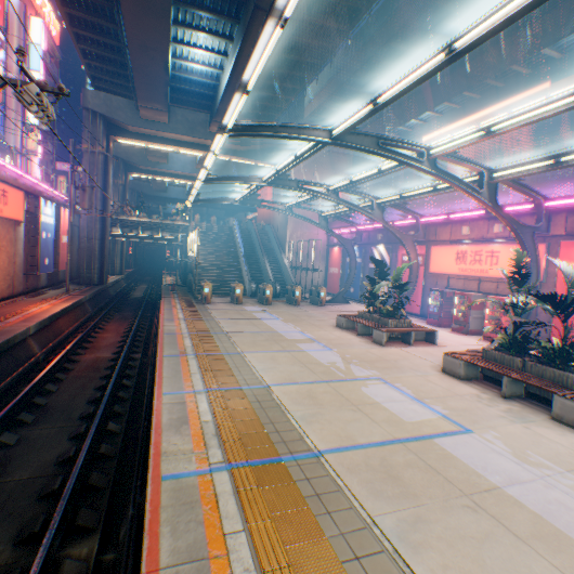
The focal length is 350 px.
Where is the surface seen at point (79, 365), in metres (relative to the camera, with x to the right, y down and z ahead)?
(-7.52, 2.84, 12.87)

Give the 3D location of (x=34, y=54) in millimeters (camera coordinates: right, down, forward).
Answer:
(-32975, -30394, 45488)

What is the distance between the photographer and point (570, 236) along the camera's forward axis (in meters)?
13.4

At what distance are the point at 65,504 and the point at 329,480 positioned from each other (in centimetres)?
406

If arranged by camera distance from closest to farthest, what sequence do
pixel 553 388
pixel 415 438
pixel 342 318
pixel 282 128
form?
pixel 415 438
pixel 553 388
pixel 282 128
pixel 342 318

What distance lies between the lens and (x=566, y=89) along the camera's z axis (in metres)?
18.9

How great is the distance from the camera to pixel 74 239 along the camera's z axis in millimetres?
29982

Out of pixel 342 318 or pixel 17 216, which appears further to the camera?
pixel 17 216

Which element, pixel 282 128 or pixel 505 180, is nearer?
pixel 282 128

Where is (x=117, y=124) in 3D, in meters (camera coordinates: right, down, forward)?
(-13.89, -13.42, 28.56)

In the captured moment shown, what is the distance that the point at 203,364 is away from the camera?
9.81 metres

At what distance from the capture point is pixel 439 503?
456 cm

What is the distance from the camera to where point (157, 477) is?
485cm

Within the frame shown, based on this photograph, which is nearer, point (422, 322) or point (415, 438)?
point (415, 438)

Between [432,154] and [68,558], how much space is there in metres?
12.9

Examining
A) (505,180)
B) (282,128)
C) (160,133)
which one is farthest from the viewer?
(160,133)

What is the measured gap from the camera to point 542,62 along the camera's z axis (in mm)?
19192

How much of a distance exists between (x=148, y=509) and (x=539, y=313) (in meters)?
16.2

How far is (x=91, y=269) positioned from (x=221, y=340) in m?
21.3

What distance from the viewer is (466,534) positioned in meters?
4.04

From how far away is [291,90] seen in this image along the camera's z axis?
83.8ft

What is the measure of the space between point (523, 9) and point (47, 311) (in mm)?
19171

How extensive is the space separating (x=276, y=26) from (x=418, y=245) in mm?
18563
